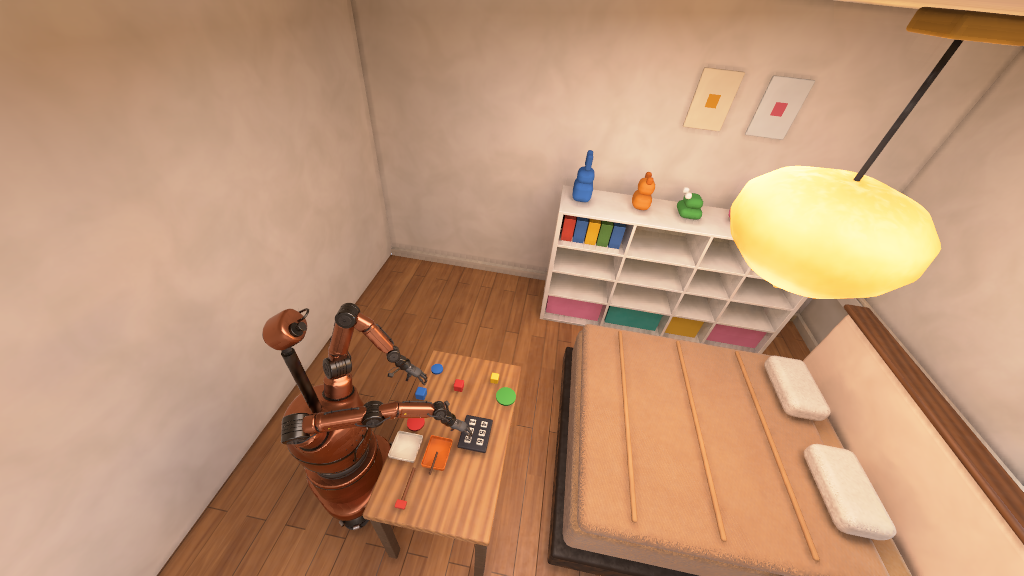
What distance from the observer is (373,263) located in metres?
4.000

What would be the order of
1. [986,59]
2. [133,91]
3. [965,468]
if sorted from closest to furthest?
1. [133,91]
2. [965,468]
3. [986,59]

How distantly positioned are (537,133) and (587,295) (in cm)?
156.7

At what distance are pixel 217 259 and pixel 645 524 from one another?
108.36 inches

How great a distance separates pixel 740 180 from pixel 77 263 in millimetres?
4249

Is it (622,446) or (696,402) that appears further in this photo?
(696,402)

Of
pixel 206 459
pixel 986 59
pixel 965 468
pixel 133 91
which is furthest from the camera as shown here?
pixel 986 59

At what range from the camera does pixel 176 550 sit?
2.130 m

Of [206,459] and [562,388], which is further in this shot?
[562,388]

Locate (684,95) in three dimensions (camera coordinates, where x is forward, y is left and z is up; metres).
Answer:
(2.905, -1.368, 1.526)

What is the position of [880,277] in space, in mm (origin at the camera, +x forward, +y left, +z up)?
(982, -988, 28)

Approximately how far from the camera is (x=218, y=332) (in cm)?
217.5

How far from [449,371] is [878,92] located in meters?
3.677

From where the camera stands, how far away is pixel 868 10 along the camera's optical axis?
2.424 m

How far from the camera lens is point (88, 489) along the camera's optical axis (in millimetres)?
1636

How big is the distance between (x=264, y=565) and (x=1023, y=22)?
3.557m

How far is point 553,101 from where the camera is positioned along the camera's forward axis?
3090 mm

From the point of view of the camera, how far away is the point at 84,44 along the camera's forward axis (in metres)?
1.376

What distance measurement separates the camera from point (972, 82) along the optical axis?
2.568 meters

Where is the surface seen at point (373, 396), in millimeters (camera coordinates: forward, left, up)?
(2970, 1123, -880)

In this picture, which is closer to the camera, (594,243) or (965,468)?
(965,468)

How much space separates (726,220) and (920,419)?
172.1cm

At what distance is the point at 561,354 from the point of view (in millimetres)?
3448
